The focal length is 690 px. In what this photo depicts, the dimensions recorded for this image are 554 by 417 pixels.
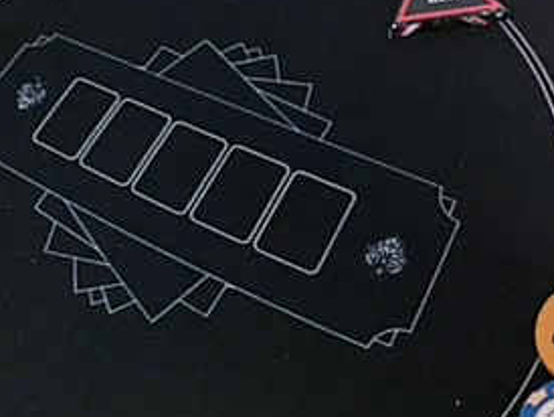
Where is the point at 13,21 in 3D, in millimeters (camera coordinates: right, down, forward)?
(-171, -114, 407)

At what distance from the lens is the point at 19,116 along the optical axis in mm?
372

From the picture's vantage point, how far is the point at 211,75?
367 millimetres

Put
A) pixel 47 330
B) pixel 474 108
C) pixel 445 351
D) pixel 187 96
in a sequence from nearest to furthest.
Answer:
1. pixel 445 351
2. pixel 47 330
3. pixel 474 108
4. pixel 187 96

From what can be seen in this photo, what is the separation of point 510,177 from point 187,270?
0.16 meters

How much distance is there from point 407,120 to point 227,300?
0.13m

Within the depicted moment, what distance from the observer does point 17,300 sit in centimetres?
32.2

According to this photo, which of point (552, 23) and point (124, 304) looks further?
point (552, 23)

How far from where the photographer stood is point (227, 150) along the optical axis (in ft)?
1.13

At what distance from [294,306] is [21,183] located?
16.1 cm

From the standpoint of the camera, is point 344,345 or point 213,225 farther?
point 213,225

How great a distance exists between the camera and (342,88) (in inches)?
13.95

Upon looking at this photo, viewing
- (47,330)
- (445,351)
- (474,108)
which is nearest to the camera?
(445,351)

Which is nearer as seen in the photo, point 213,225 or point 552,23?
point 213,225

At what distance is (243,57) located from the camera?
371mm

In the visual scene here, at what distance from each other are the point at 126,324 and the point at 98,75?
0.483 ft

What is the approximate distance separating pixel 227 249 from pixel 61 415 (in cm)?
11.0

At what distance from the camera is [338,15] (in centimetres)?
37.7

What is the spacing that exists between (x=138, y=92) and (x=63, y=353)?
0.15m

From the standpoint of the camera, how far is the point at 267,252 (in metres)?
0.32

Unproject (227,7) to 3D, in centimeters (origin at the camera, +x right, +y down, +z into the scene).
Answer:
(-3.0, -11.6, 38.9)

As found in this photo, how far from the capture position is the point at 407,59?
14.10 inches

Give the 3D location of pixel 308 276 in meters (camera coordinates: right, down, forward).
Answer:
(0.014, 0.031, 0.311)
